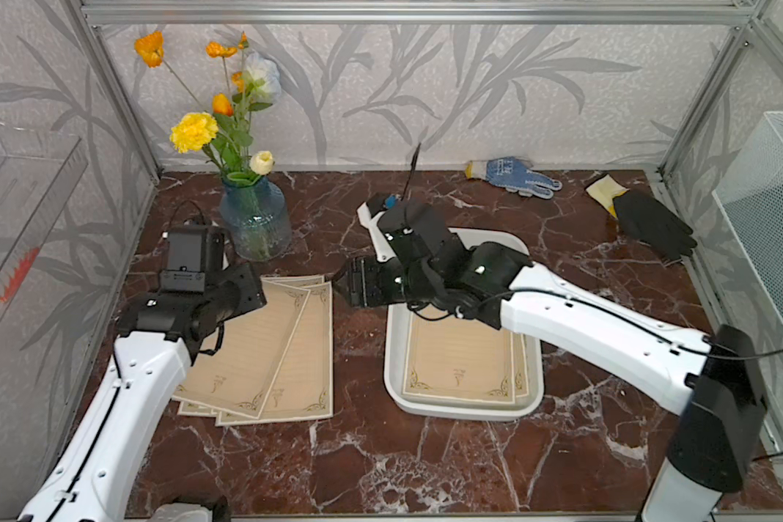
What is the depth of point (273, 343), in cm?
95.8
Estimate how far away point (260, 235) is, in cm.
104.4
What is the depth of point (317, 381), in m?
0.910
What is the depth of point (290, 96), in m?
1.125
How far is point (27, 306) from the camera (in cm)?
85.7
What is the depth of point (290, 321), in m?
0.985
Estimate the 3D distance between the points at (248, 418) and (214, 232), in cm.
39.3
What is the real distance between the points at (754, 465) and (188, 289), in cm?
87.7
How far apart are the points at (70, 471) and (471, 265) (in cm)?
40.0
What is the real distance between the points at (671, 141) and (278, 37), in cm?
87.8
